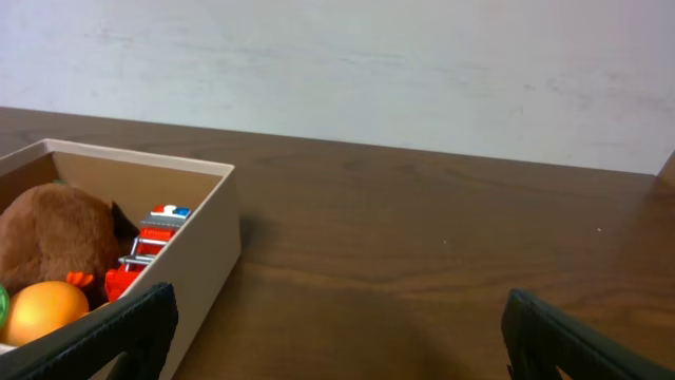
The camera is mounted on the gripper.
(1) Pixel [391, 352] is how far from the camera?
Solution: Around 0.271 meters.
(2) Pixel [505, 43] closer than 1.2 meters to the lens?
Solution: yes
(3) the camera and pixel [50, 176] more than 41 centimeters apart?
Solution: no
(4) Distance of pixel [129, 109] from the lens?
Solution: 0.608 meters.
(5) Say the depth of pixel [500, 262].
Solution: Maybe 0.373 meters.
